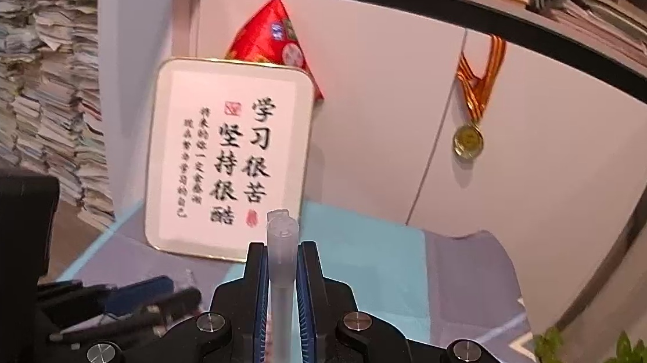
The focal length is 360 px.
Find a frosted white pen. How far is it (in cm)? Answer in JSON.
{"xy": [281, 225], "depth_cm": 12.8}
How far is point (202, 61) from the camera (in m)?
0.413
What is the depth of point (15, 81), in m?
1.113
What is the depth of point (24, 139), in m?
1.213
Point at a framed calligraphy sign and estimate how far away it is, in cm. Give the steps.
Location: (230, 126)
Edge pixels: (218, 257), (237, 61)
Span in the image = sqrt((237 - 218)**2 + (257 - 61)**2) = 197 px
Real span ~ 24.2 cm
Distance = focal length * real span / span in the image = 360 * 24.2 / 197 = 44.2 cm
